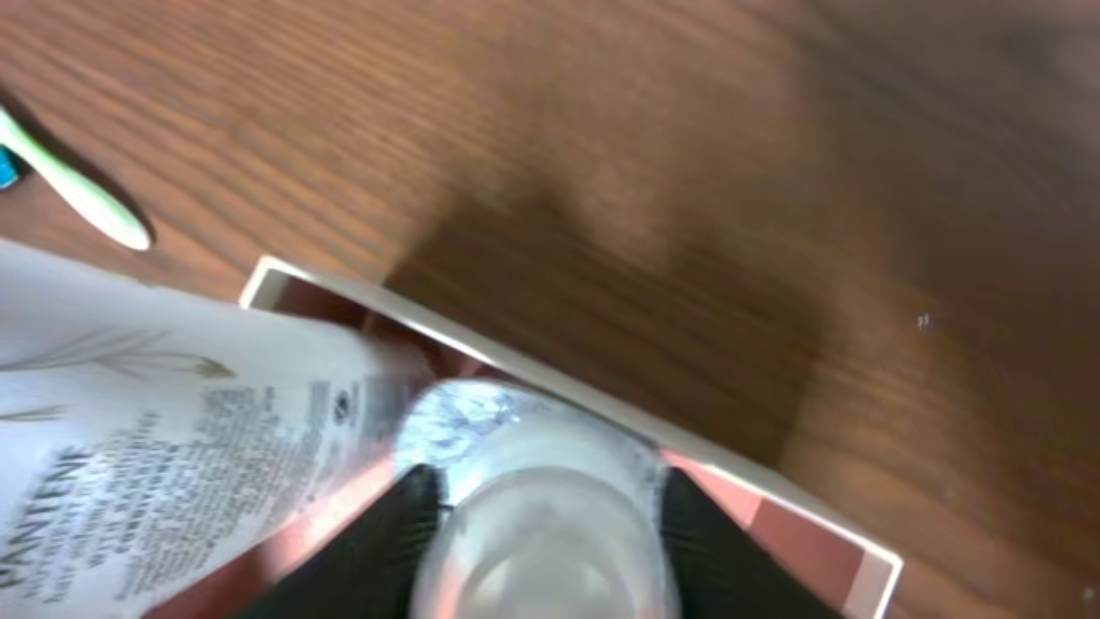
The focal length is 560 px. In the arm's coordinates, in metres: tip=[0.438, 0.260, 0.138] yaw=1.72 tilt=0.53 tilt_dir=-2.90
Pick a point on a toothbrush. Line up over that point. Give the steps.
Toothbrush: at (93, 203)
Where the gripper would land: (543, 511)
Error right in the picture ≈ -0.211 m
Error up in the picture ≈ 0.094 m
Picture right, in the arm's axes = (cos(yaw), sin(yaw)) = (cos(1.72), sin(1.72)) = (-0.149, 0.989)
Picture up, in the arm's axes = (-sin(yaw), cos(yaw)) = (-0.989, -0.149)
Move = error right × picture right + error up × picture up = -0.211 × (-0.149, 0.989) + 0.094 × (-0.989, -0.149) = (-0.062, -0.223) m
Goal = tip + move = (0.438, 0.260) + (-0.062, -0.223) = (0.376, 0.037) m
Distance to move = √((-0.062)² + (-0.223)²) = 0.231 m
Lined up before moving (within 0.02 m)? 0.231 ≥ 0.02, so no
